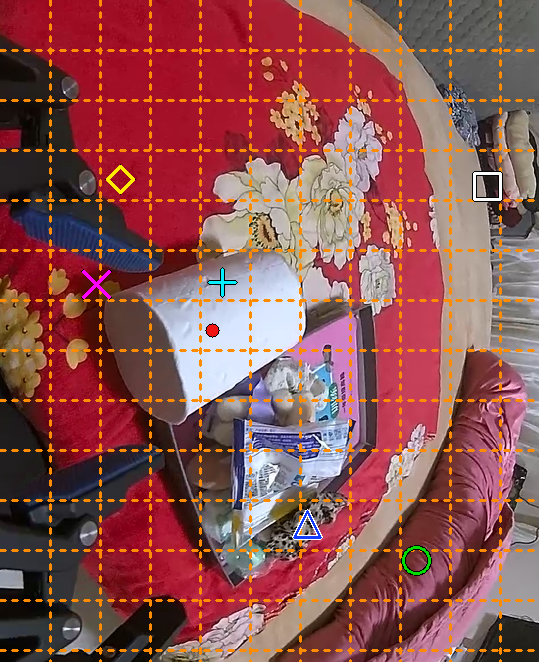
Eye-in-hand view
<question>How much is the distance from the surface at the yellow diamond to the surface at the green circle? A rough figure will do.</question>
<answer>roughly 90 cm</answer>
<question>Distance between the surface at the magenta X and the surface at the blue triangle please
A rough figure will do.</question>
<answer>roughly 26 cm</answer>
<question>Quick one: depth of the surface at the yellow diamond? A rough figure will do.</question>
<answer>roughly 22 cm</answer>
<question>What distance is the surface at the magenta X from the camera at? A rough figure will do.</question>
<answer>roughly 21 cm</answer>
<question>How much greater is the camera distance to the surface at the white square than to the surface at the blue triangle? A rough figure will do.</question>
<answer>roughly 122 cm</answer>
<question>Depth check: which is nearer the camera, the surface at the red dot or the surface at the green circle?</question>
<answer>the surface at the red dot</answer>
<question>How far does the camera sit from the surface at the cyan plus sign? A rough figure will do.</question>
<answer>roughly 22 cm</answer>
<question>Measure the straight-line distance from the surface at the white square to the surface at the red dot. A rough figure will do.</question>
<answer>roughly 195 cm</answer>
